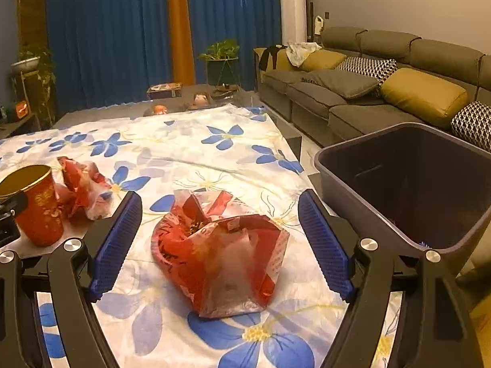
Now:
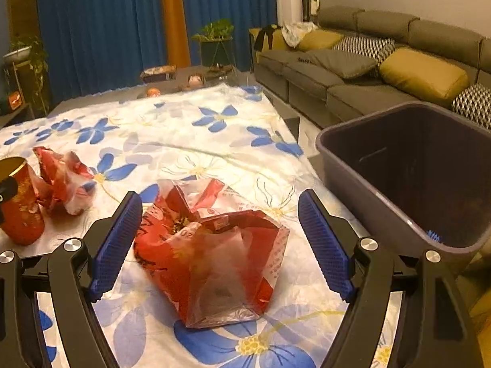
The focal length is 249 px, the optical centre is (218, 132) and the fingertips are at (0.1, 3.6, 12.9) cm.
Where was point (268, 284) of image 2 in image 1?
[271, 279]
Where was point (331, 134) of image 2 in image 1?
[330, 153]
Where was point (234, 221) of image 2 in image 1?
[243, 223]
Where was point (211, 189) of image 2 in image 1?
[220, 200]
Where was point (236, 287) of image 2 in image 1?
[243, 282]
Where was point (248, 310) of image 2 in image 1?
[253, 302]
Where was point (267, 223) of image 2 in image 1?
[271, 225]
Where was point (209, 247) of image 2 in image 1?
[221, 246]
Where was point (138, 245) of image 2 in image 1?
[164, 242]
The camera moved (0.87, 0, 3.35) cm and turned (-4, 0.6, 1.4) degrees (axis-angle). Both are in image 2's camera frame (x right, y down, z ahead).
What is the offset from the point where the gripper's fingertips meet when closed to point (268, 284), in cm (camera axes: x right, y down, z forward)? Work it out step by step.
Match in image 1: (271, 279)
Lens distortion: large, but it mostly cancels out here
With the camera's turn undone = (271, 279) rotated by (4, -0.6, -1.4) degrees = (270, 255)
Parallax in y = 255 − 284 = -29 px
Pixels from centre = 255 − 132 = 123 px
Depth = (focal length × move down − pixels from centre × move ahead) / parallax = (249 × 0 − 123 × 3.35) / (-29) = (0 − 412.05) / (-29) = -412.05 / (-29) = 14.2 cm
Right of the camera ≈ 3.4 cm
Down from the camera ≈ 10.2 cm
Offset = (right, down, depth) − fingertips = (3.4, 10.2, 14.2) − (0.1, 3.6, 12.9) = (3.3, 6.6, 1.3) cm
Between the fingers? no
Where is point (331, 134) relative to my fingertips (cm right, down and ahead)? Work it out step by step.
Match in image 1: (330, 153)
Lens distortion: small
With the camera's turn undone = (330, 153) rotated by (4, -0.6, -1.4) degrees = (327, 133)
Parallax in x = 327 − 331 = -4 px, too small to triangulate
Depth ≈ 28.5 cm
Right of the camera ≈ 14.0 cm
Down from the camera ≈ 0.3 cm
Offset = (right, down, depth) − fingertips = (14.0, 0.3, 28.5) − (0.1, 3.6, 12.9) = (13.9, -3.3, 15.6) cm
Between the fingers? no
